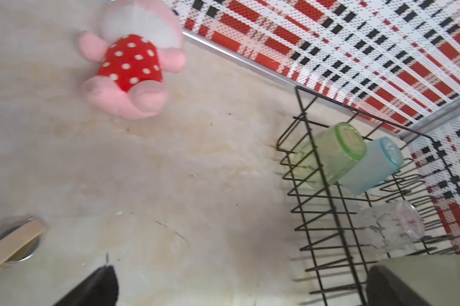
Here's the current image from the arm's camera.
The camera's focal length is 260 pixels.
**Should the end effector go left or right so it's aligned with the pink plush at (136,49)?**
left

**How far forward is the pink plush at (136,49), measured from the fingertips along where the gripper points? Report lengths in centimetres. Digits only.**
27.5

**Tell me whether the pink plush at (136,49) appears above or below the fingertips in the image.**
above

